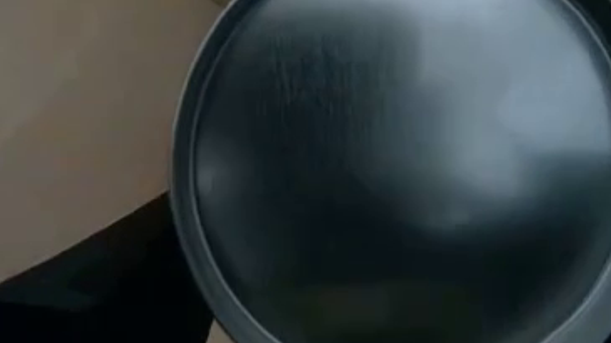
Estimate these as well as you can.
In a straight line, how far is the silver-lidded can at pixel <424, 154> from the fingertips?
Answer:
3.9 centimetres
